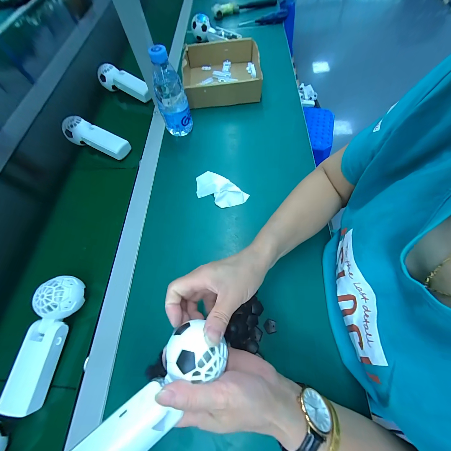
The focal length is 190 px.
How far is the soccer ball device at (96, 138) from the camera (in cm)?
45.9
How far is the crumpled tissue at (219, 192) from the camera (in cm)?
38.9
